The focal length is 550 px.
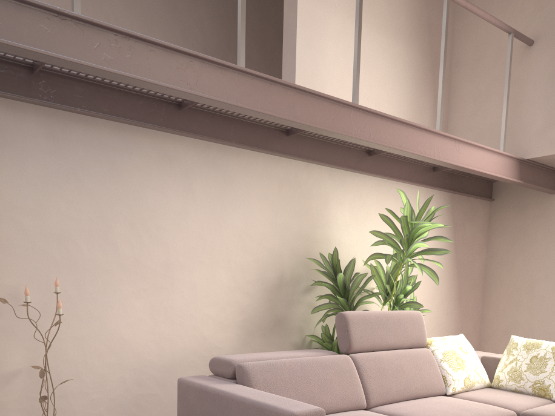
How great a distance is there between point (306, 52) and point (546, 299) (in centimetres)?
318

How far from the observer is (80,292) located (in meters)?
3.24

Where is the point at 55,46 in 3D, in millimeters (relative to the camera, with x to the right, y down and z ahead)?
(-948, -659, 2635)

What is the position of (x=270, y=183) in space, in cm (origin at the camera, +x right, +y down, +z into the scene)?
(-5, -16, 418)

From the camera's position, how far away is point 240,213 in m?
3.99

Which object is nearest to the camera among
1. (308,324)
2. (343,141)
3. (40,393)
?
(40,393)

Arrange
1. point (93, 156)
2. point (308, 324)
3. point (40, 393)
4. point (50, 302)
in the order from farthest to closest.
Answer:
point (308, 324)
point (93, 156)
point (50, 302)
point (40, 393)

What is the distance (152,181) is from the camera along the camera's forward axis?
3.61 meters

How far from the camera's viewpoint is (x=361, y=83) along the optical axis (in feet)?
16.4

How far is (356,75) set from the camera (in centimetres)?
378

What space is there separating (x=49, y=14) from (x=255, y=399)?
185cm

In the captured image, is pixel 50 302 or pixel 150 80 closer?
pixel 150 80

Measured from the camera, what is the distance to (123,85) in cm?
352

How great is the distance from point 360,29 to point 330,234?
1.45 meters

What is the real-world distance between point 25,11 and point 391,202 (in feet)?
10.6

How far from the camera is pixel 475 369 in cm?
372

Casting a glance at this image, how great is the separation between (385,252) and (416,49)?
1.85 meters

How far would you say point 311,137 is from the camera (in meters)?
4.44

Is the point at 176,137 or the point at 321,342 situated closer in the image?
the point at 176,137

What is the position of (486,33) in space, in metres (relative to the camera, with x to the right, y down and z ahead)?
(1.89, -1.51, 5.52)

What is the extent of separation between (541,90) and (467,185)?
106cm

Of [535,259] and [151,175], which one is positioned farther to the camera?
[535,259]

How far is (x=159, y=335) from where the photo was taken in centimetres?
350
